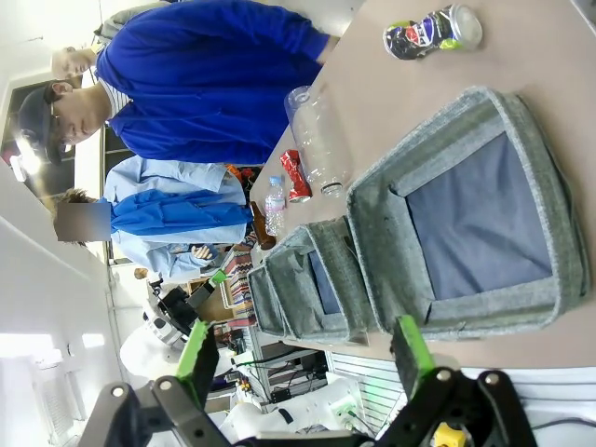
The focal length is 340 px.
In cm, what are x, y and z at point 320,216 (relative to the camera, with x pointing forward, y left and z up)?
(76.9, -5.2, 3.0)

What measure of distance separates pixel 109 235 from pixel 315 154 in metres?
1.151

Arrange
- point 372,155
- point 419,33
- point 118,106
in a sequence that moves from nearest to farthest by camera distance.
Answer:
point 419,33
point 372,155
point 118,106

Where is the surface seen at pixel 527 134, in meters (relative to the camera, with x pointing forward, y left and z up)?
(0.230, -0.195, 0.081)

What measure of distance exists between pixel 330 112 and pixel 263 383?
215.1 cm

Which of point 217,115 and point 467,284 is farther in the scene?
point 217,115

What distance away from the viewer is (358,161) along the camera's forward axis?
1.948ft

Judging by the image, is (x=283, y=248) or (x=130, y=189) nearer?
(x=283, y=248)

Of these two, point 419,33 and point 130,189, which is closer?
point 419,33

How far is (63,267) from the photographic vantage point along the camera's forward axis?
330.0 centimetres

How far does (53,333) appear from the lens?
2557 millimetres

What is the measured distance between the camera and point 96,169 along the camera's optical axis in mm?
3656

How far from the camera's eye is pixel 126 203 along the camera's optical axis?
49.05 inches

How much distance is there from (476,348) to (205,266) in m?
1.474

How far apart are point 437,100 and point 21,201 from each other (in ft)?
11.652

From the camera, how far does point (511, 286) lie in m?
0.323

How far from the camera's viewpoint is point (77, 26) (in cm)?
258.2

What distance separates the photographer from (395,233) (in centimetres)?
49.9

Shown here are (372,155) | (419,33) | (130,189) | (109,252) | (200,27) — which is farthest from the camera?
(109,252)

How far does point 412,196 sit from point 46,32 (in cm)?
408.2

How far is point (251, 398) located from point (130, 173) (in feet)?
6.686

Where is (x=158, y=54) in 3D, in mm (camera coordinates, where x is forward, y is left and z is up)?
(678, 333, 418)

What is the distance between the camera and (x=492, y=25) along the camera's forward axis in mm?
284
